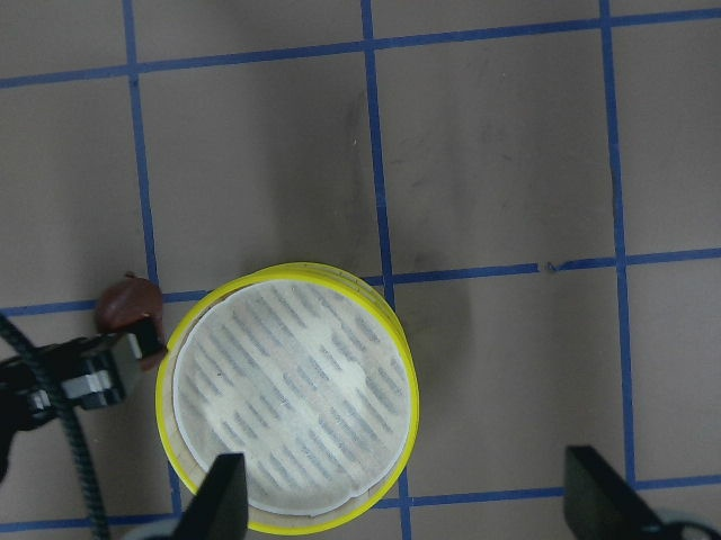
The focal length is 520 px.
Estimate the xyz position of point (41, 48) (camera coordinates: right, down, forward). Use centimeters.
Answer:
(-33.8, -22.6, 53.6)

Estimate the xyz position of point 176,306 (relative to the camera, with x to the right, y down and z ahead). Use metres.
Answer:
(-0.201, 0.042, 0.549)

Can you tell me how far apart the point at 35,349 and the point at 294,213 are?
303mm

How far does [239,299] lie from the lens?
0.460 m

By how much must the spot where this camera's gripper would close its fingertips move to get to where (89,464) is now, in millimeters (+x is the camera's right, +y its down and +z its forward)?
(-168, 52, 134)

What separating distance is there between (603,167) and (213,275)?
1.364 ft

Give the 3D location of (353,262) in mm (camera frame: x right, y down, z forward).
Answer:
(-15, -4, 541)

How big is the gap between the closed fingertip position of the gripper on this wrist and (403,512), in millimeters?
447

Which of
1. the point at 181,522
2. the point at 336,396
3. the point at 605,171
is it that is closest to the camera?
the point at 181,522

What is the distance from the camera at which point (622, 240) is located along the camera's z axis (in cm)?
53.1

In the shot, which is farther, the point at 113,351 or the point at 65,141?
the point at 65,141

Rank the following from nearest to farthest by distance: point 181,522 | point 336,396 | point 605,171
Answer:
point 181,522
point 336,396
point 605,171

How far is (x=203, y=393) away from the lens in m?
0.466

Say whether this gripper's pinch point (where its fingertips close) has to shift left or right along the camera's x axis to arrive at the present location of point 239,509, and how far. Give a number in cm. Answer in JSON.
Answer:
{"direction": "left", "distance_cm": 4.5}

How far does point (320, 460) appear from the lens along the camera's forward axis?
466mm

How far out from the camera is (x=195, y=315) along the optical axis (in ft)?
1.426

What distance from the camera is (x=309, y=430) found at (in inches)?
18.27

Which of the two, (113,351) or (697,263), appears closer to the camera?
(113,351)

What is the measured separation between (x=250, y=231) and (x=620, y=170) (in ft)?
1.256

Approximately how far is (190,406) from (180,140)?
0.883 feet

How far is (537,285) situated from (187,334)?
345 millimetres

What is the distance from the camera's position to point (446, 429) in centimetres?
54.9

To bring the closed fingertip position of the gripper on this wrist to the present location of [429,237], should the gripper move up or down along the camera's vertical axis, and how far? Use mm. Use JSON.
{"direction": "up", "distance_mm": 90}

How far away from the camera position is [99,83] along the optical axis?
1.761ft

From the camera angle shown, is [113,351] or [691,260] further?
[691,260]

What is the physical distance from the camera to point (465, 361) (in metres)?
0.544

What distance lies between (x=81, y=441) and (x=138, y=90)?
0.386 meters
